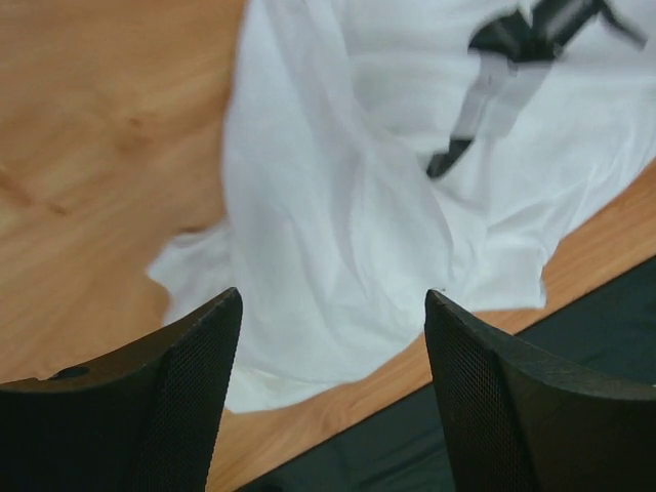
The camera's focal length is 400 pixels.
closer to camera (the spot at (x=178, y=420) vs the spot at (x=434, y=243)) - The spot at (x=178, y=420).
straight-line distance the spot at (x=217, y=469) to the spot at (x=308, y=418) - 9 cm.
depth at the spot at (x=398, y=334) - 30 cm.
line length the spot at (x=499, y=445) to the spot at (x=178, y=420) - 7 cm.
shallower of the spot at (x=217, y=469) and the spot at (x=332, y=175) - The spot at (x=332, y=175).
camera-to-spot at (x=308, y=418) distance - 32 cm.
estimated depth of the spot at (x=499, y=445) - 8 cm.
